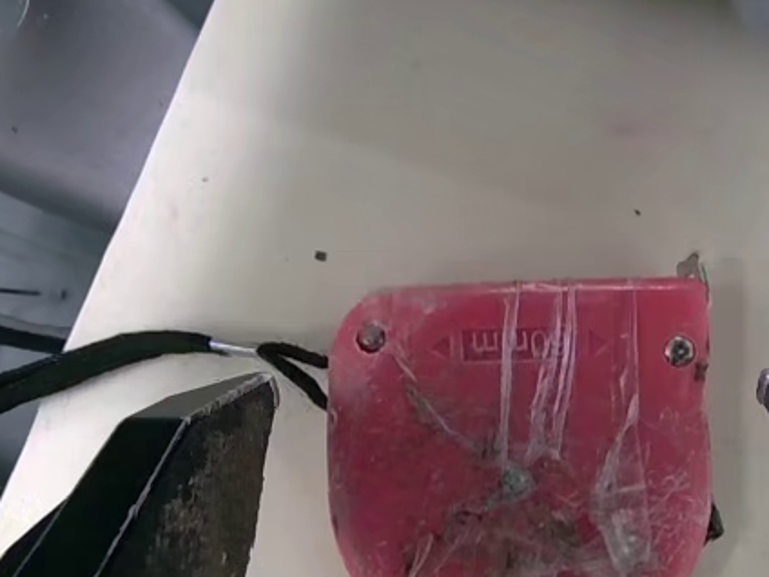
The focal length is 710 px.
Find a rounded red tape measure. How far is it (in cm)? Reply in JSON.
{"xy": [525, 463], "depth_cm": 9.5}
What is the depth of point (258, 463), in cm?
9.6
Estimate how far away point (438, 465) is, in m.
0.096
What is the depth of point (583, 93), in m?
0.121
